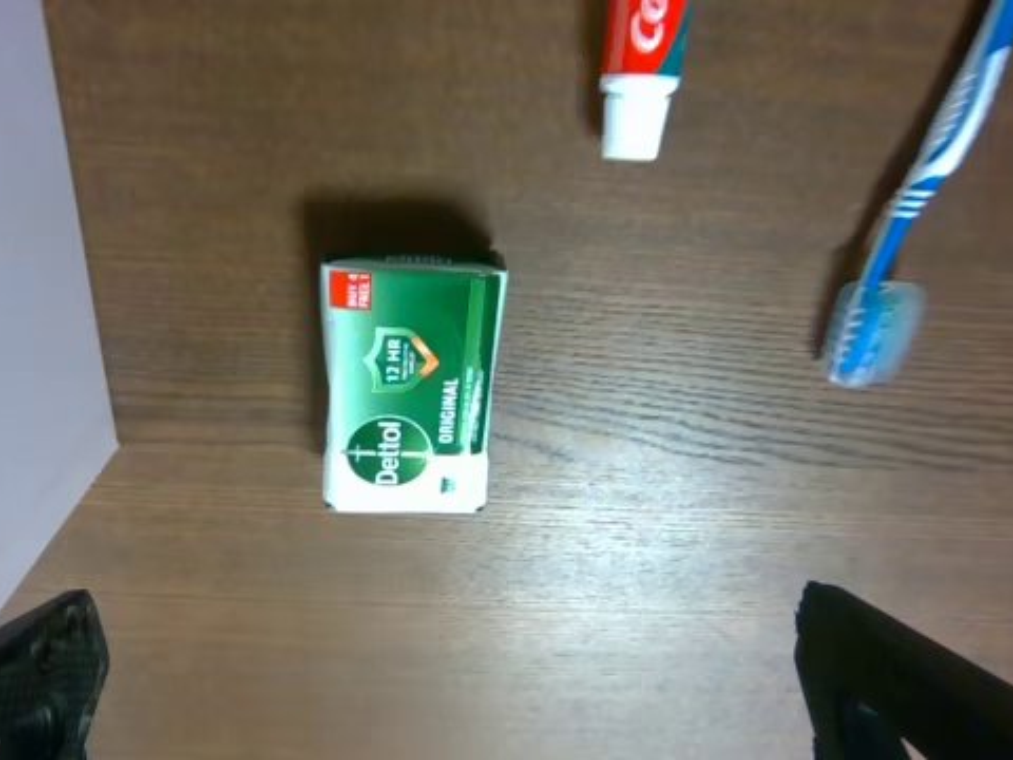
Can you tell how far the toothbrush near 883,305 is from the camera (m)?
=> 0.230 metres.
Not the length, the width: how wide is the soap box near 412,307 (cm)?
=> 5.1 centimetres.
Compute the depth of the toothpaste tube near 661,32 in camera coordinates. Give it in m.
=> 0.186 metres.
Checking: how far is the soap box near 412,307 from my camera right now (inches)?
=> 8.2 inches.
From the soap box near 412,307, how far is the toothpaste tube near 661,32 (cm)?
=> 10.2 centimetres.
